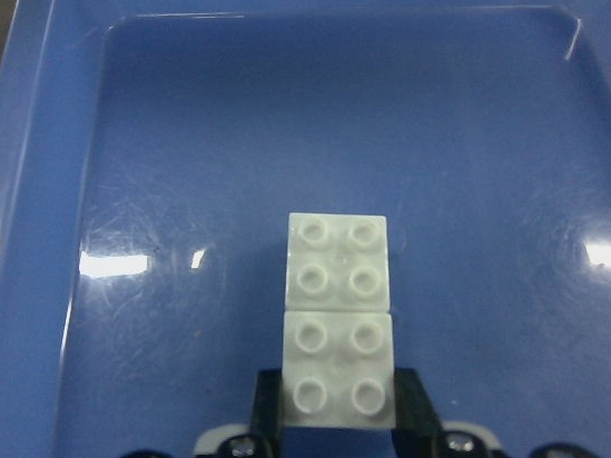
| closest to lens, the spot at pixel (256, 384) or the spot at pixel (462, 255) | the spot at pixel (256, 384) |
| the spot at pixel (213, 431) camera distance | 15.1 cm |
| the spot at pixel (76, 374) depth (from camera) | 16.5 cm |
| the spot at pixel (76, 374) → the spot at pixel (490, 374) length | 13.3 cm |
| camera range to the spot at pixel (332, 448) | 15.8 cm |
| 3D dist the spot at pixel (462, 255) to the spot at pixel (332, 448) | 8.0 cm |
